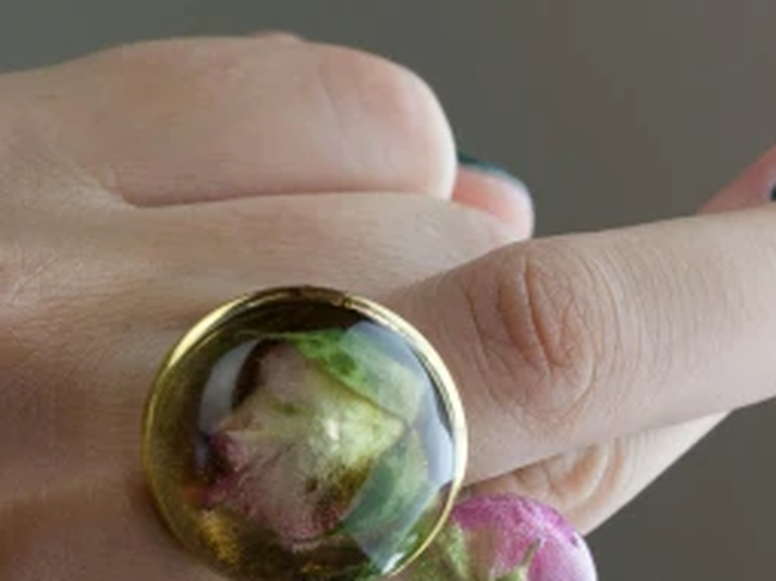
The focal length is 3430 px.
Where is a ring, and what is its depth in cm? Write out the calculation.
Location: (303, 441)
Opposite edges: (145, 417), (462, 466)
Size in pixels = sqrt((462 - 145)^2 + (466 - 417)^2) = 321 px
True size: about 2.8 cm
Distance = focal length * true size / size in pixels = 3430 * 2.8 / 321 = 29.9 cm
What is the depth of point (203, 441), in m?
0.302
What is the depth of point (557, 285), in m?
0.314
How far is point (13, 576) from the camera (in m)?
0.314
